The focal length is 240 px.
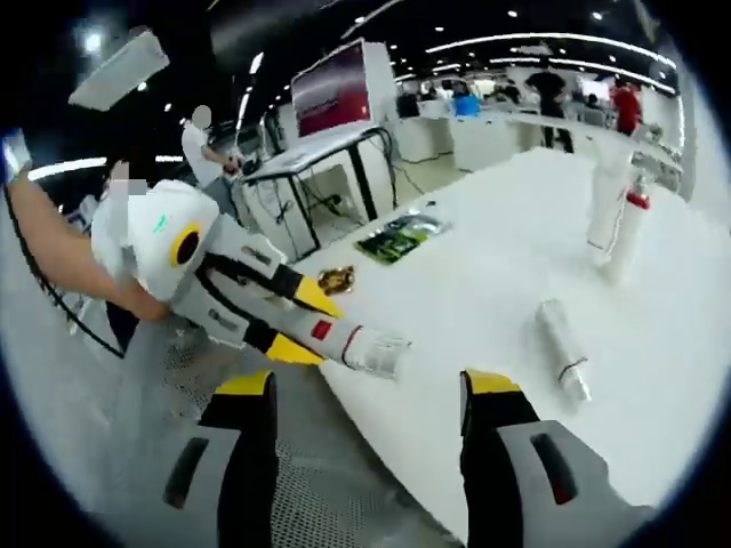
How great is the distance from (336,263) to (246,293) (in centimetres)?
23.8

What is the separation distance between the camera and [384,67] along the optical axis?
3335mm

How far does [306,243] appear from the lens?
1.881 metres

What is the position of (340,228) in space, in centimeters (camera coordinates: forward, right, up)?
(213.9, -23.9, 36.8)

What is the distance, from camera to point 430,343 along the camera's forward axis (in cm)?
24.4

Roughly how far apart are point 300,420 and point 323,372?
0.204ft

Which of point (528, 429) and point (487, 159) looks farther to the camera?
point (487, 159)

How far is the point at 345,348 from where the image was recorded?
0.152 meters

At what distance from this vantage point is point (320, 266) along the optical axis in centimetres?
42.7

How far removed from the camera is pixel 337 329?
16.5cm

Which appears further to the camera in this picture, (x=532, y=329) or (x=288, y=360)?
(x=532, y=329)

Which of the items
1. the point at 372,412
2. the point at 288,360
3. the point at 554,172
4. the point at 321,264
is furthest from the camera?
the point at 554,172

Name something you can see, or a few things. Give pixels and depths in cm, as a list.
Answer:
- green packet [400, 236]: 42.8 cm
- white tube [562, 348]: 15.5 cm

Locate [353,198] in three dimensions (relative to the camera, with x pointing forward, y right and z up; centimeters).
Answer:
(198.8, -12.0, 61.0)

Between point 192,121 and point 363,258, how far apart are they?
2260 millimetres

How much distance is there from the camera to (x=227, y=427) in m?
0.059

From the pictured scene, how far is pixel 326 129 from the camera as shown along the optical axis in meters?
0.598

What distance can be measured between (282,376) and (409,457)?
6.92 inches
